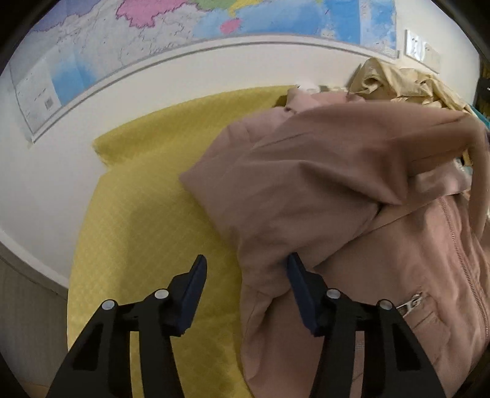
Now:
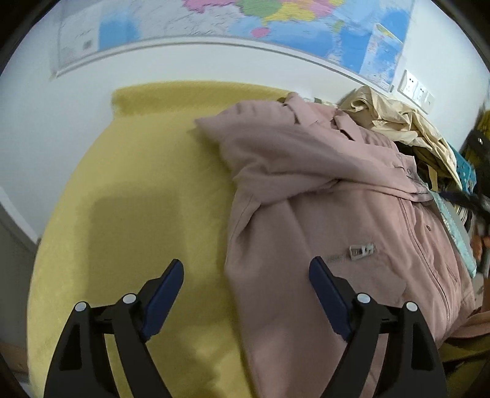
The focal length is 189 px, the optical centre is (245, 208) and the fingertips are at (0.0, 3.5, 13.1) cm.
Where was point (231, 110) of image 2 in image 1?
[220, 144]
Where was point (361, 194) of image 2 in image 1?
[405, 220]
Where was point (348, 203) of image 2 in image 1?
[391, 241]
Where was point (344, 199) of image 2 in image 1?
[386, 236]
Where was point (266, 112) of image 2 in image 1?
[266, 130]
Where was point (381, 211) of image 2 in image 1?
[426, 233]
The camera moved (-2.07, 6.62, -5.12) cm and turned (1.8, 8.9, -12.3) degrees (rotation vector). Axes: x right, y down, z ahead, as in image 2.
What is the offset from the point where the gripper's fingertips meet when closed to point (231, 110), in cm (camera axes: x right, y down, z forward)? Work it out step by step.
Match in image 1: (220, 144)
Lens distortion: too large to triangulate
Depth by eye ~ 22.8 cm
Right of the camera ~ -2.0 cm
Down from the camera ~ -13.1 cm
From the fingertips = (right, down, depth) - fingertips = (-2.0, -13.1, 22.8) - (0.0, 3.5, 13.1) = (-2.0, -16.6, 9.7) cm
Between the fingers? no
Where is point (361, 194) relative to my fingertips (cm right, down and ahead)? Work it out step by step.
Match in image 1: (405, 220)
Lens distortion: too large to triangulate
Depth by eye ~ 21.1 cm
Right of the camera ~ 15.1 cm
Down from the camera ~ -1.9 cm
From the fingertips = (right, down, depth) - fingertips = (15.1, -1.9, 21.1) - (0.0, 3.5, 13.1) = (15.1, -5.4, 8.0) cm
Between the fingers? no
